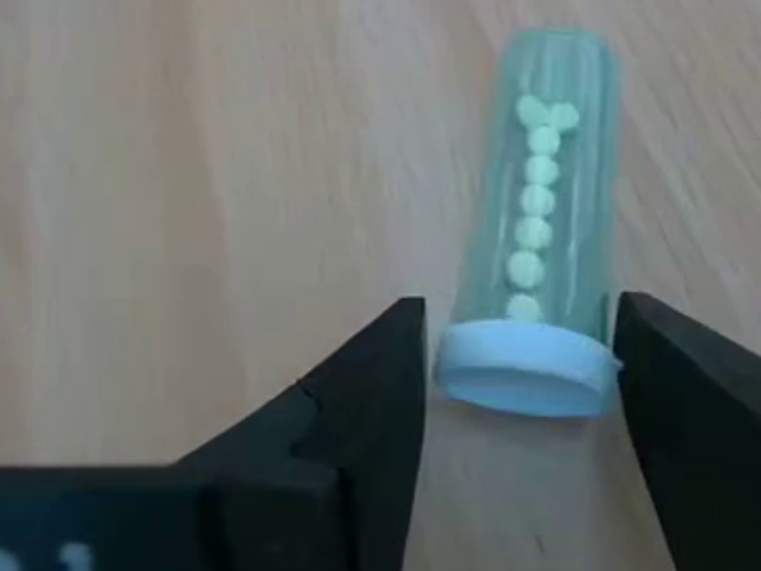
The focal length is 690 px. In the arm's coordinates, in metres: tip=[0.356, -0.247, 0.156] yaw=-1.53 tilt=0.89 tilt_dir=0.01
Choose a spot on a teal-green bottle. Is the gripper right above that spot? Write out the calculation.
Teal-green bottle: pixel (542, 216)
Where the gripper would land: (523, 322)
Offset right in the picture ≈ 0.004 m
Offset up in the picture ≈ 0.018 m
Picture right, in the arm's axes = (cos(yaw), sin(yaw)) = (cos(-1.53), sin(-1.53)) = (0.041, -0.999)
Picture up, in the arm's axes = (-sin(yaw), cos(yaw)) = (0.999, 0.041)
Move = offset right * picture right + offset up * picture up = 0.004 * (0.041, -0.999) + 0.018 * (0.999, 0.041) = (0.018, -0.003) m
Target = tip + move = (0.356, -0.247) + (0.018, -0.003) = (0.374, -0.250) m
Length of the move = sqrt(0.018^2 + (-0.003)^2) = 0.018 m
Lined up (within 0.02 m)? 0.018 < 0.02, so yes
